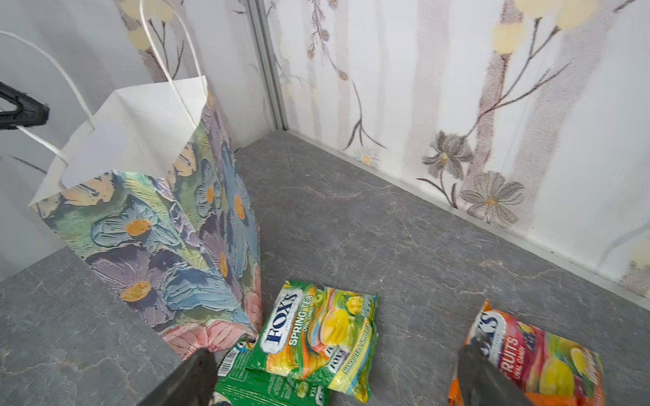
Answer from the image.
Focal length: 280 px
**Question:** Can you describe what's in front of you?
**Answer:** I see an open bag with handles and some colourful Fox's packets on a grey veined surface, with pale decorated walls behind them.

**Question:** So how far away from us is the green pouch at <314, 339> in this picture in cm? Return JSON.
**Answer:** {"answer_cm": 34.6}

**Question:** So how far away from us is the spot at pixel <264, 100> in this picture in cm? Return JSON.
**Answer:** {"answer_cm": 79.8}

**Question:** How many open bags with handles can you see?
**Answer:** Just one.

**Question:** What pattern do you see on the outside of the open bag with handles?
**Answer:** It has a painted-looking pattern of large, colourful flowers.

**Question:** depth of the orange pouch at <536, 365>
In cm, please. Return JSON.
**Answer:** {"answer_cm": 30.4}

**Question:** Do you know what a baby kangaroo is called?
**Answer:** A baby kangaroo is called a joey.

